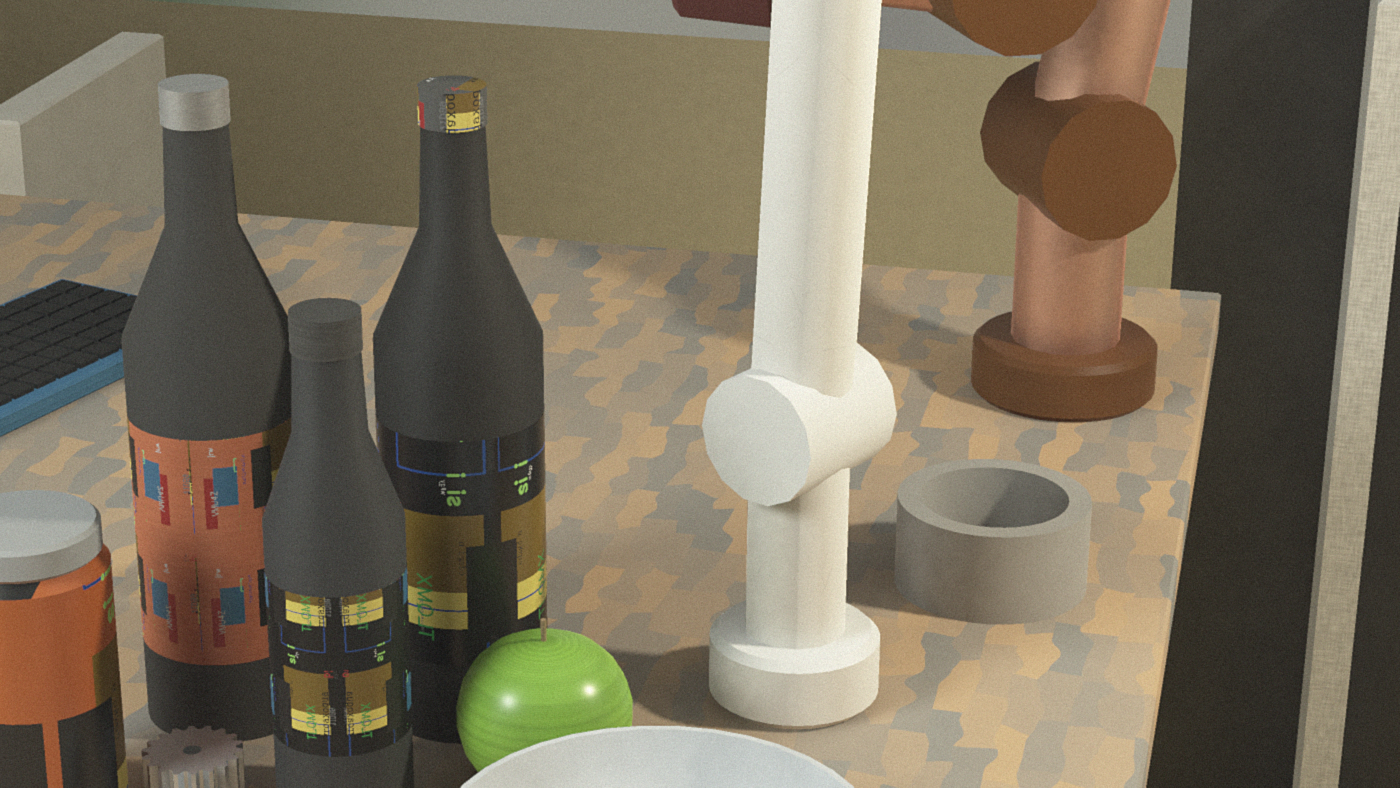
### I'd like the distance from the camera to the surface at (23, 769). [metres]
1.18m.

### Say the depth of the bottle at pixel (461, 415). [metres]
1.23m.

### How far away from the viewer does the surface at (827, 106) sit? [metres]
1.20m.

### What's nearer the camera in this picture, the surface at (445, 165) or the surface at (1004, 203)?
The surface at (445, 165).

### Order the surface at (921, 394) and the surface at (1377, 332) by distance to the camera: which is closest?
The surface at (921, 394).

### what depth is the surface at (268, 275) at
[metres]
1.88m.

